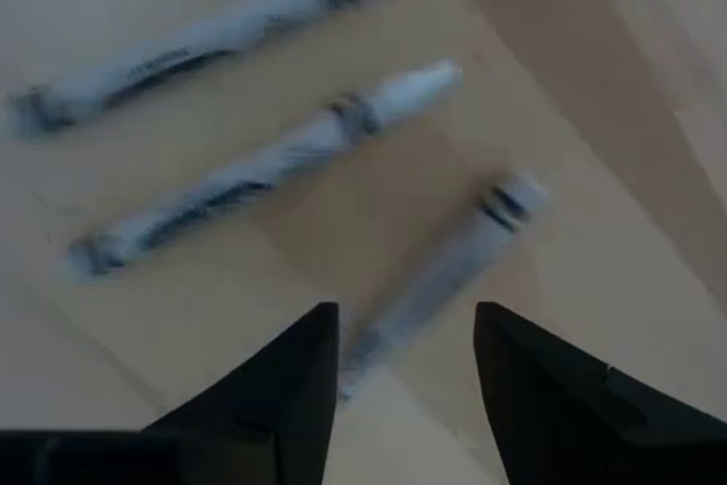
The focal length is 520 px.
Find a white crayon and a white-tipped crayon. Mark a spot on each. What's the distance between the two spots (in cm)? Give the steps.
White crayon: at (514, 200), depth ≈ 11.9 cm
White-tipped crayon: at (362, 114), depth ≈ 10.9 cm
Difference across the image ≈ 3.9 cm
Depth difference = 11.9 - 10.9 = 1.0 cm
Straight-line distance = √(difference across the image² + depth difference²) = √(3.9² + 1.0²) = 4.0 cm
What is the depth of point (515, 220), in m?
0.12
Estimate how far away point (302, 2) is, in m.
0.10
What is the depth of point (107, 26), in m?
0.10
